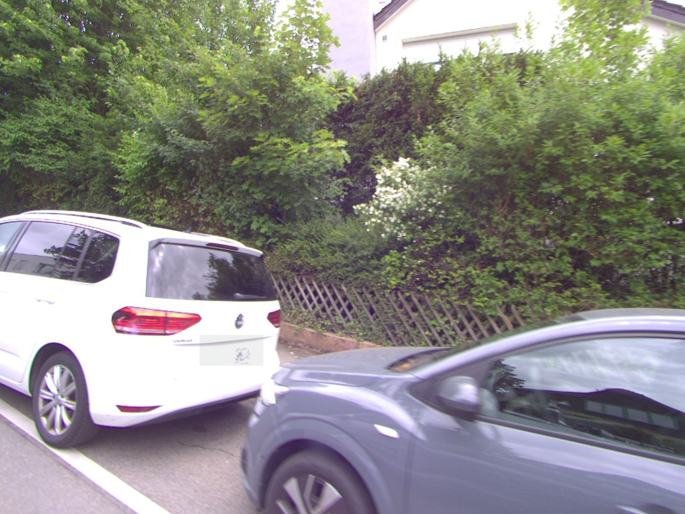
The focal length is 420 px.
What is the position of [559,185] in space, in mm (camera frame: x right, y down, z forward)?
(2392, -757, 4598)

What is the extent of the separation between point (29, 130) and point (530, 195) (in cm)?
1158

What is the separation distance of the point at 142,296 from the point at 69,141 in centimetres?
1020

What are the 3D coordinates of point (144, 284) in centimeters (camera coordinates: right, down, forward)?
(-134, 18, 291)

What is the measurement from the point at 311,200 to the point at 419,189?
8.84ft

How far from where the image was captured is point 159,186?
970cm

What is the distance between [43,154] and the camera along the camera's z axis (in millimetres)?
10676

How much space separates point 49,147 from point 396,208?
945 centimetres

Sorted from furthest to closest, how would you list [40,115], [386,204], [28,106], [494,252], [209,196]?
[28,106] > [40,115] > [209,196] > [386,204] > [494,252]

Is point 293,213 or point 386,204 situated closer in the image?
point 386,204

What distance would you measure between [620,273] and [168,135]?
7.69 meters

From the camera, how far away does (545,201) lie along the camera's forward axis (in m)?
4.93

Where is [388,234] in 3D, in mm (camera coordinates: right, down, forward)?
(705, -331, 6408)

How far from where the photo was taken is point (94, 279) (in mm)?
3004

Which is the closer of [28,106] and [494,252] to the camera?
[494,252]

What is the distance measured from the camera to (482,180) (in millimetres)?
5134

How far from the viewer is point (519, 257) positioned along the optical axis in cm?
512

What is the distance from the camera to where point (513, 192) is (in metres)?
5.00

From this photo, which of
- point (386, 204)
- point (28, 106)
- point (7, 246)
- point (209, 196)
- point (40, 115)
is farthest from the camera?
point (28, 106)

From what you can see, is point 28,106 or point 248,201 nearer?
point 248,201

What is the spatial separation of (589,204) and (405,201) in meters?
2.19

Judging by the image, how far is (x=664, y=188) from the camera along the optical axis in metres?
4.12

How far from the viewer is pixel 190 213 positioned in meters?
9.35
